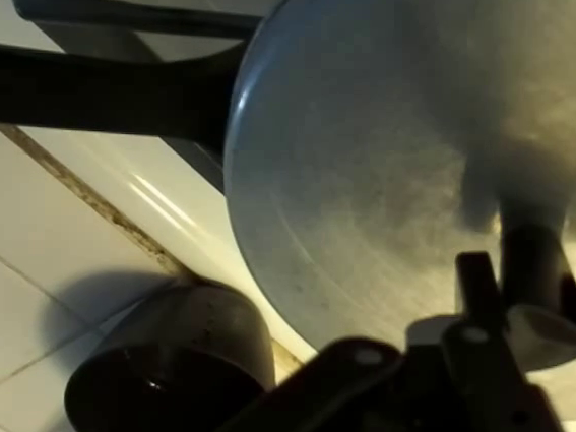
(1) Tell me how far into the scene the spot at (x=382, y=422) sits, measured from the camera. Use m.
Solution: 0.116 m.
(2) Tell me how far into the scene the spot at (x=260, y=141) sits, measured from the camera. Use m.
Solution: 0.175 m.
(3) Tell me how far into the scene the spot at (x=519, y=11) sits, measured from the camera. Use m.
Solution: 0.139 m.
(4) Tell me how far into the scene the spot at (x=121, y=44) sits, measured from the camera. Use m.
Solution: 0.265 m.
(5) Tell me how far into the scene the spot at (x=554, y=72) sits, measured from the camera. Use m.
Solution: 0.145 m.
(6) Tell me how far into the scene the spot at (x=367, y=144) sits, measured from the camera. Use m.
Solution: 0.168 m.
